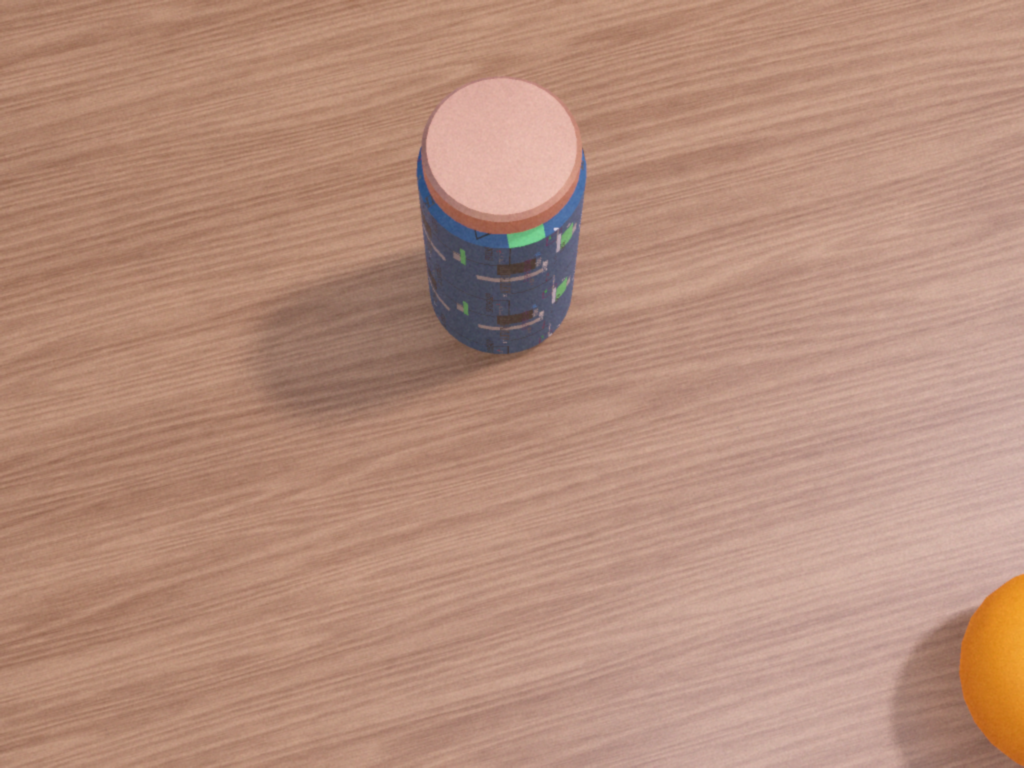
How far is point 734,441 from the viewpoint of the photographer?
693 mm

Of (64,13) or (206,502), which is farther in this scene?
(64,13)

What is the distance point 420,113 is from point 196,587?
0.240 m

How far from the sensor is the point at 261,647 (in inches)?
26.14

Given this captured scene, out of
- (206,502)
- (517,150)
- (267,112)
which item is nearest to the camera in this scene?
(517,150)

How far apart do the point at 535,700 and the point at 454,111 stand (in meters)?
0.244

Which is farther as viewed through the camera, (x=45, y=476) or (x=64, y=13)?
(x=64, y=13)

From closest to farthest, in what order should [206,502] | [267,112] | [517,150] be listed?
[517,150] < [206,502] < [267,112]

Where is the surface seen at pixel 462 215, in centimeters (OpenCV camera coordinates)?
(-1.8, -6.1, 57.3)

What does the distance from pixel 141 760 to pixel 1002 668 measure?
0.342 metres

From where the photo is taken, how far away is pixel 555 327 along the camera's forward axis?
69.8 centimetres

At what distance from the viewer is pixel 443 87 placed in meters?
0.745

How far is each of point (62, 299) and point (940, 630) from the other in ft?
1.337

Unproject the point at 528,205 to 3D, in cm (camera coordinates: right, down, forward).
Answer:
(0.6, -6.4, 56.9)

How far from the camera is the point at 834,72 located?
750 mm

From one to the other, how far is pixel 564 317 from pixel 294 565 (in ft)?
0.522

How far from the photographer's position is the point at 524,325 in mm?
669

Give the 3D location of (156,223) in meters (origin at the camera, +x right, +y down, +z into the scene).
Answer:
(-0.161, -0.073, 0.723)

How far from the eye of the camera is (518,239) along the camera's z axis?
585 millimetres

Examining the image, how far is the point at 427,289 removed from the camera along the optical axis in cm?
71.4

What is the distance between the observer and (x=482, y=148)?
1.890 ft

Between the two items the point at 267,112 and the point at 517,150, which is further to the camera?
the point at 267,112

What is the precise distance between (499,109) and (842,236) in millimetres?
213
